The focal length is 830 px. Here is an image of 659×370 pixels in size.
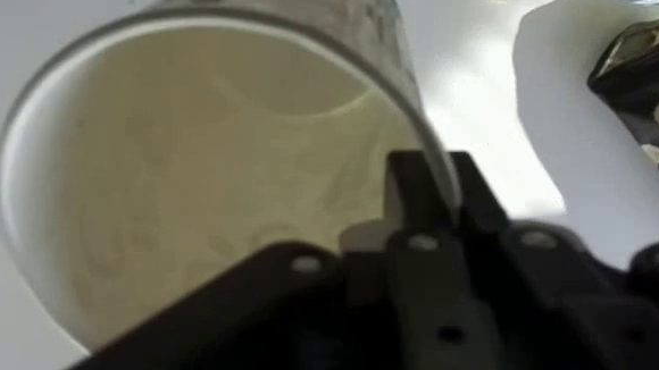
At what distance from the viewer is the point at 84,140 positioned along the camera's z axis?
0.574 ft

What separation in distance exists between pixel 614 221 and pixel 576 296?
14.96 inches

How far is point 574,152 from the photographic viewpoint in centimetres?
43.8

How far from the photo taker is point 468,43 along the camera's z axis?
1.271 ft

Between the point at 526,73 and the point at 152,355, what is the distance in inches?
13.19

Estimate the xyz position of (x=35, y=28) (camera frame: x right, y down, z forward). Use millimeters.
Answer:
(-116, -62, 318)

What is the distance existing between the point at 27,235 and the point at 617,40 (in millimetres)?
327

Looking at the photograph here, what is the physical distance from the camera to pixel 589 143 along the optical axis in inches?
17.27

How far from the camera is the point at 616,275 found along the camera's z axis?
0.131 meters

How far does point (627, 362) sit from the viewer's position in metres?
0.096

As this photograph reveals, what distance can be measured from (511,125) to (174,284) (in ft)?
0.883

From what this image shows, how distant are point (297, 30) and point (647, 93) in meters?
0.301

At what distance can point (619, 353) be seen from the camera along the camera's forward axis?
9.8 cm

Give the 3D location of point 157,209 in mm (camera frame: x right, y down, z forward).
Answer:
(-40, 6, 192)

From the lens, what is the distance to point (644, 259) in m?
0.127

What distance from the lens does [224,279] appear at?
0.118 meters

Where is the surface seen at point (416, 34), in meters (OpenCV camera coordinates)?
(0.039, -0.068, 0.376)

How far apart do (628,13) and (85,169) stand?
0.315 meters
